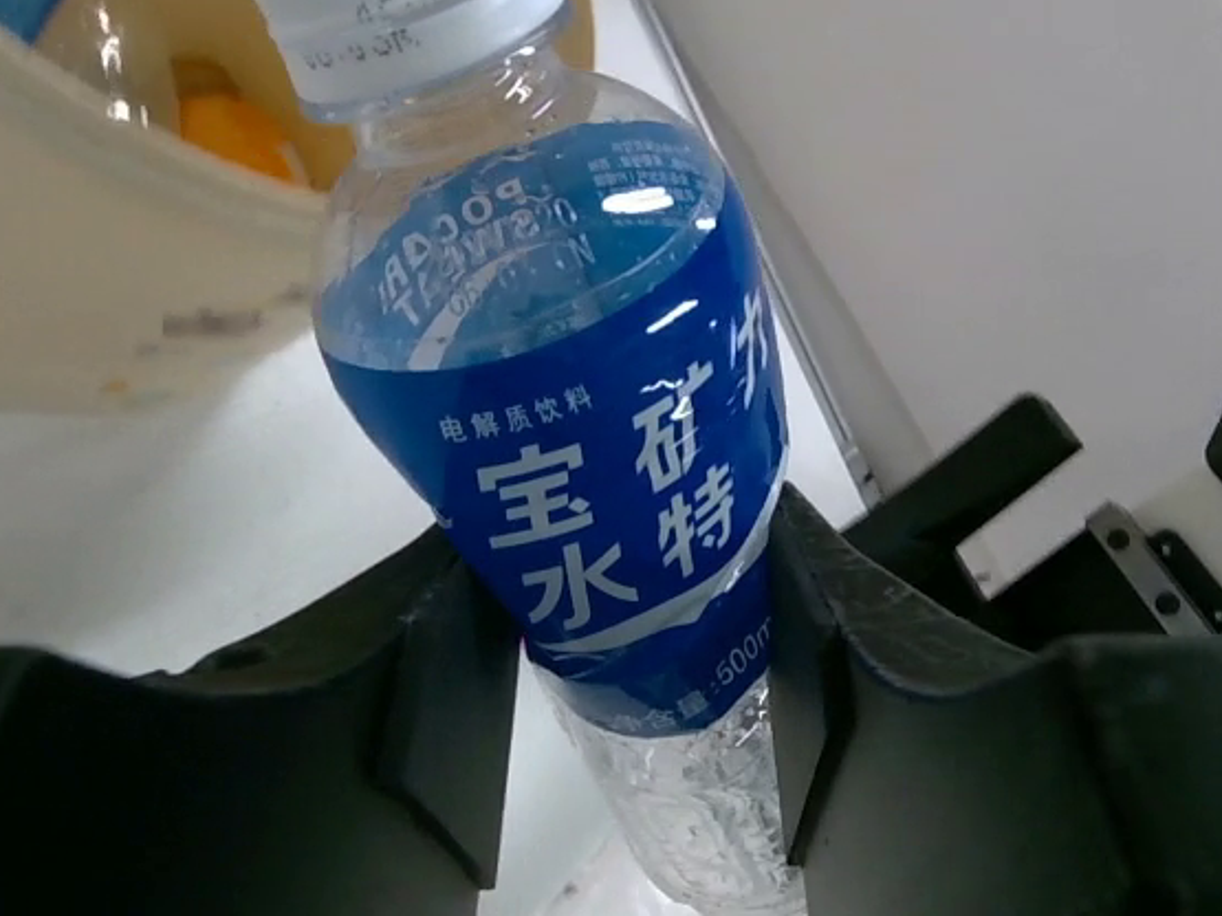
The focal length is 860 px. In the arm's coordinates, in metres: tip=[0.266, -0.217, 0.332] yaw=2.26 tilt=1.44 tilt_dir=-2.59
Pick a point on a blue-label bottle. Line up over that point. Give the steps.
Blue-label bottle: at (597, 410)
Going straight down, the gripper lands at: (114, 703)
Error right in the picture ≈ -0.045 m (measured in the arm's xy plane; from this camera angle, the point appears right of the landing spot)
Error up in the picture ≈ -0.016 m (measured in the arm's xy plane; from this camera angle, the point appears above the landing spot)
Picture right, in the arm's axes = (cos(yaw), sin(yaw)) = (cos(2.26), sin(2.26)) = (-0.636, 0.772)
Picture up, in the arm's axes = (-sin(yaw), cos(yaw)) = (-0.772, -0.636)
Move = error right · picture right + error up · picture up = -0.045 · (-0.636, 0.772) + (-0.016) · (-0.772, -0.636) = (0.041, -0.025) m
Target = tip + move = (0.266, -0.217) + (0.041, -0.025) = (0.307, -0.242) m
Length of the move = √(0.041² + (-0.025)²) = 0.048 m
Lined up already (within 0.02 m)? 0.048 ≥ 0.02, so no
